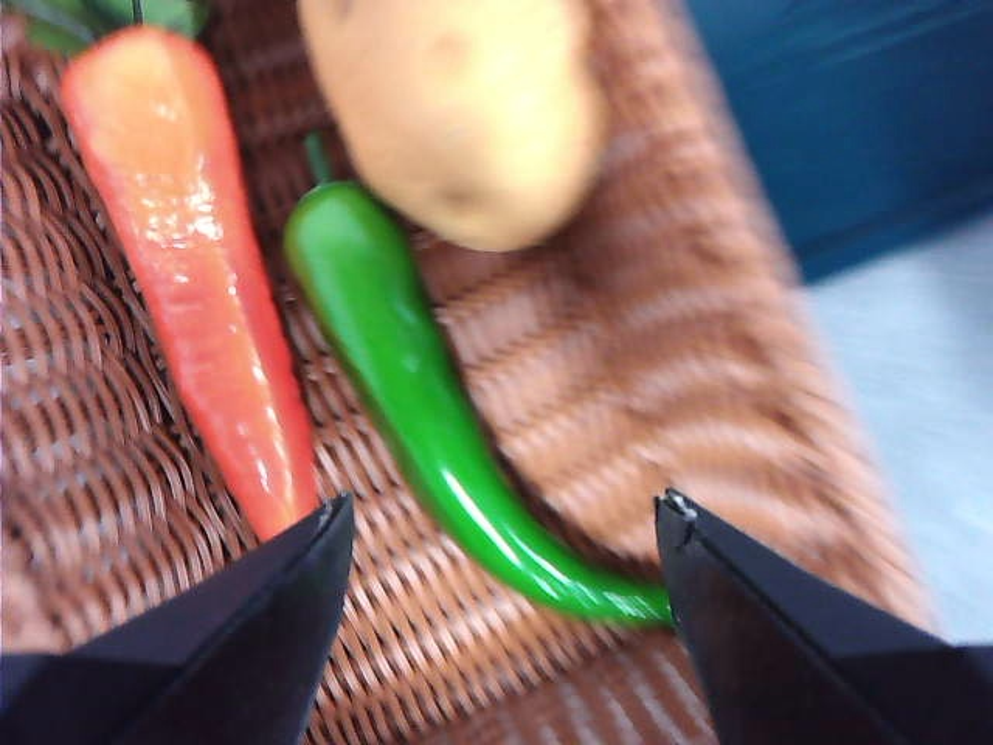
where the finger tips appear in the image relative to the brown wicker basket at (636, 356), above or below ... Below.
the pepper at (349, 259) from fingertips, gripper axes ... 4.2 centimeters left, 3.4 centimeters up, 7.2 centimeters forward.
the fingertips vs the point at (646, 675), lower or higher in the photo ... Higher.
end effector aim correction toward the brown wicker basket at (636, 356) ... 3.9 centimeters right, 0.2 centimeters up.
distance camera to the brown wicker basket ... 21.2 centimeters.
